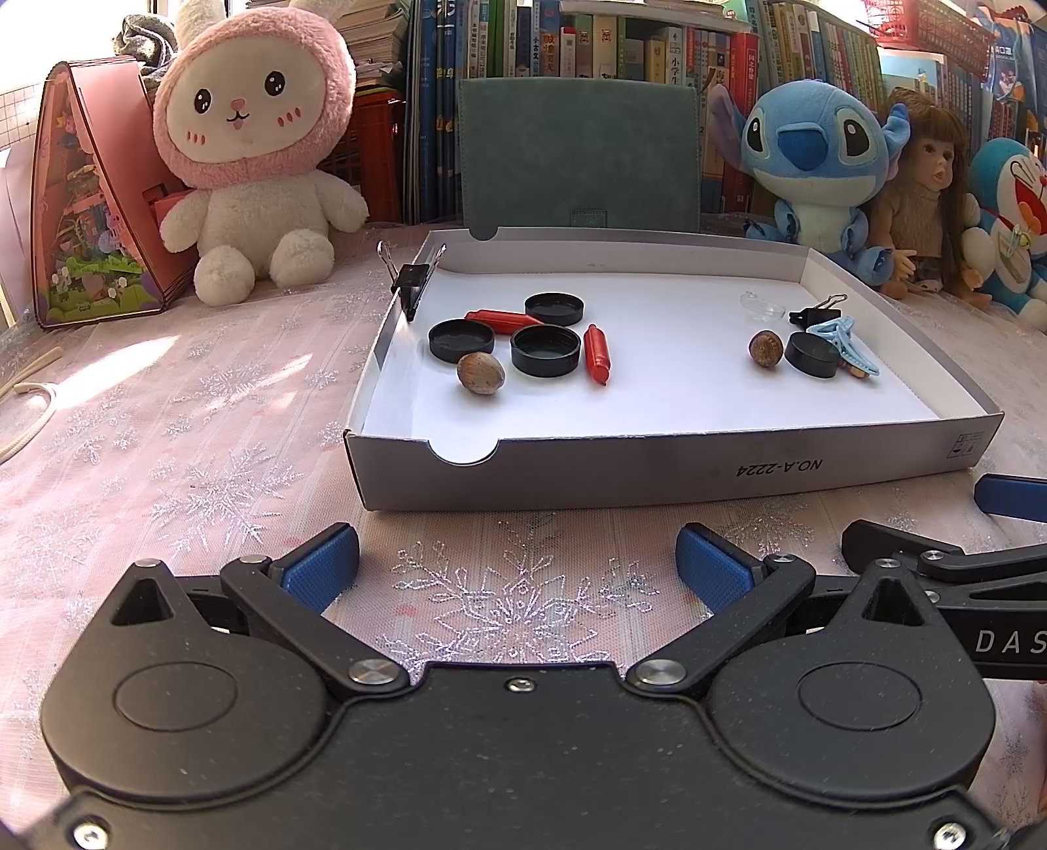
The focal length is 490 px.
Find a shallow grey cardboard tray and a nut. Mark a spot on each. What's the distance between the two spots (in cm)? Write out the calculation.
Shallow grey cardboard tray: at (398, 473), depth ≈ 15.0 cm
Nut: at (481, 373), depth ≈ 20.8 cm
Offset across the image ≈ 4.2 cm
Depth offset = 20.8 − 15.0 = 5.8 cm
Straight-line distance = √(offset across the image² + depth offset²) = √(4.2² + 5.8²) = 7.2 cm
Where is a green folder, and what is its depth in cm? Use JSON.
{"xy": [554, 152], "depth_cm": 37.2}
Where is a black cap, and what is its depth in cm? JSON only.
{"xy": [456, 337], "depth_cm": 25.2}
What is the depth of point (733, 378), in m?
0.232
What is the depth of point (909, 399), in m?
0.218
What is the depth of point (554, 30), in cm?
37.2
